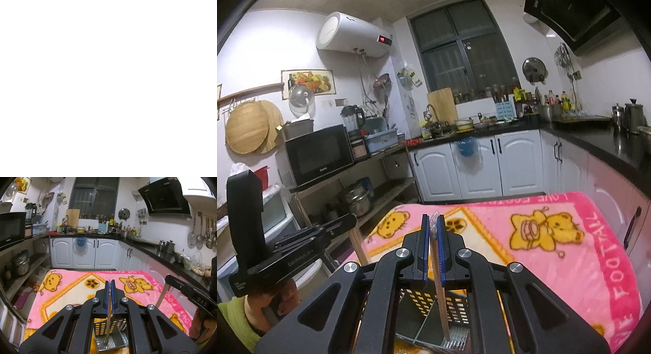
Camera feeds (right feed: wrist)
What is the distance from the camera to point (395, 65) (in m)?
1.674

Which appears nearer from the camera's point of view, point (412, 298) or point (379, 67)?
point (412, 298)

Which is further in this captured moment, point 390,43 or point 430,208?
point 390,43

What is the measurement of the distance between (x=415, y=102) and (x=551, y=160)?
1.709 m

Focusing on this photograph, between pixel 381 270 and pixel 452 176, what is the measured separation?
5.104ft

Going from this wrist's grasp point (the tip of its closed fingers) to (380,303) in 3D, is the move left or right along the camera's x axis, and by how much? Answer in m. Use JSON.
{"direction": "left", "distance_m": 0.021}

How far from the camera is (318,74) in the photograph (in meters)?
1.038

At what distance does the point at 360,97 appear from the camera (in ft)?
5.005

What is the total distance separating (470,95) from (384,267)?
6.790 ft

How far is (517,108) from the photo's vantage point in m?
1.533

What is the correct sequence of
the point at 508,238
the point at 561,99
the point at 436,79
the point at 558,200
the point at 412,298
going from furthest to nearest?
the point at 436,79 > the point at 561,99 > the point at 558,200 > the point at 508,238 > the point at 412,298

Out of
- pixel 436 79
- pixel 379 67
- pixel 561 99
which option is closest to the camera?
pixel 561 99

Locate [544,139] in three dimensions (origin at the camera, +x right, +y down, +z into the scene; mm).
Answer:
(880, -308, 1071)

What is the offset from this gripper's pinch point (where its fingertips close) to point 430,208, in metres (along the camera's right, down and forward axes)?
(-0.010, 0.084, 0.535)

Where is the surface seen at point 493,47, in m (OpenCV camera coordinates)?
(0.742, -1.604, 1.483)

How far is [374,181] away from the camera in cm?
167.9

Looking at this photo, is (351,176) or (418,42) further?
(418,42)

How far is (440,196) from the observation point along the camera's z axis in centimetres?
174.8

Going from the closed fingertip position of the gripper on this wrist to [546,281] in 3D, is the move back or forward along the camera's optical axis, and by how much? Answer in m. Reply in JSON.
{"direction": "forward", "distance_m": 0.094}

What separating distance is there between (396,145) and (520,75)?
1589 millimetres

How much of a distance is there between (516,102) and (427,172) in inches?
49.53

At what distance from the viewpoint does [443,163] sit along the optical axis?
1584 mm

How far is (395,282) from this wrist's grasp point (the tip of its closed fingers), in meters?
0.071

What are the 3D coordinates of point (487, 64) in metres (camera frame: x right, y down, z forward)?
(0.670, -1.394, 1.603)

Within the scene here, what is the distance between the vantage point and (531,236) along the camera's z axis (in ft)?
1.165

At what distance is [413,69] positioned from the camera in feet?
6.024

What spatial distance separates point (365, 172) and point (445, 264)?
5.424 ft
